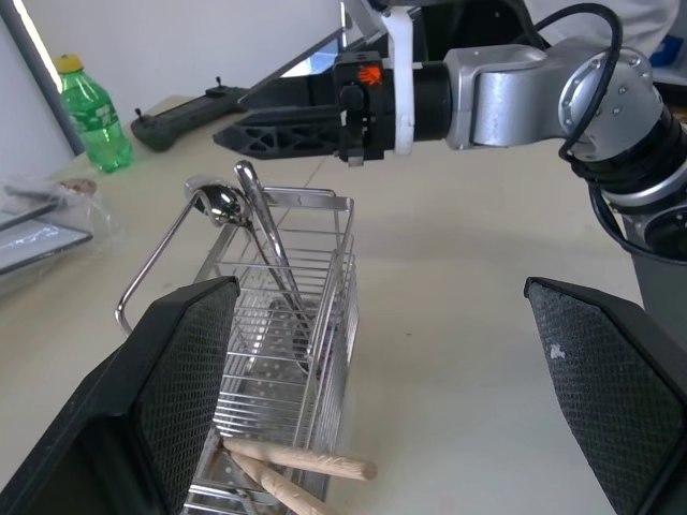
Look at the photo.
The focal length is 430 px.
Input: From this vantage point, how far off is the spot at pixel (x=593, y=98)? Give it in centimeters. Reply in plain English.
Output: The distance between the lens and the spot at pixel (x=593, y=98) is 22.4 centimeters.
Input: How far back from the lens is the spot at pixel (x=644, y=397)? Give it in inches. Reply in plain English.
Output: From the viewpoint of this photo, the spot at pixel (x=644, y=397) is 2.5 inches away.
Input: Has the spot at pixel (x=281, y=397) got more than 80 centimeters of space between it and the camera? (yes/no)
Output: no
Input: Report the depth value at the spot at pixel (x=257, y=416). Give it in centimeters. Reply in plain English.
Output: Measured from the camera, the spot at pixel (x=257, y=416) is 31.8 centimeters away.
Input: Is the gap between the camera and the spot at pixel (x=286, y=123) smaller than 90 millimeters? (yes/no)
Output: no
